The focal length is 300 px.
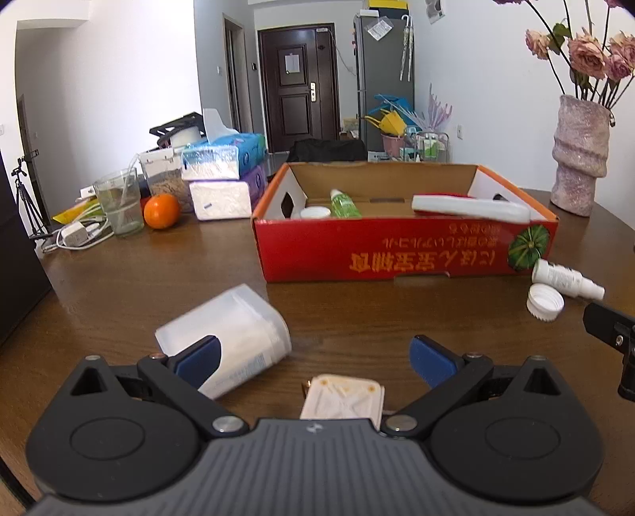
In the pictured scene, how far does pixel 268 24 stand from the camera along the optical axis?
340.7cm

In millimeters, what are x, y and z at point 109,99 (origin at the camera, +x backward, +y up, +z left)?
(-2150, 1710, 2142)

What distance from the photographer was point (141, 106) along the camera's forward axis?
222.3cm

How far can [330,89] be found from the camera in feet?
13.14

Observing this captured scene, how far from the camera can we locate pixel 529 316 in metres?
0.23

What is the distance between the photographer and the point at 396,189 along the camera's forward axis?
466mm

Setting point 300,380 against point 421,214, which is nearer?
point 300,380

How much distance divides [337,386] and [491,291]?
203 mm

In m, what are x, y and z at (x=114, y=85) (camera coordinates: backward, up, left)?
(-2.071, 1.822, 2.044)

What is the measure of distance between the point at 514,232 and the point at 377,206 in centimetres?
24.1

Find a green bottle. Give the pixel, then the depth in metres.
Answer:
(344, 203), 0.391 metres

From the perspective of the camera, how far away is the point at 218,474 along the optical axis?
42 mm

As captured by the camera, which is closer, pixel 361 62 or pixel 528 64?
pixel 528 64

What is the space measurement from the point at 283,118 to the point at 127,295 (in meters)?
4.65

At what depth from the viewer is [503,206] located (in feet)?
0.70

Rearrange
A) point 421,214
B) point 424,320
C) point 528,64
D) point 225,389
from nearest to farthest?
point 225,389 < point 424,320 < point 421,214 < point 528,64

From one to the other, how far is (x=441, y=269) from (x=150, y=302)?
0.31m

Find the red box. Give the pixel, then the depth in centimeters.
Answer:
(397, 250), 27.2 centimeters

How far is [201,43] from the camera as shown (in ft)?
6.79
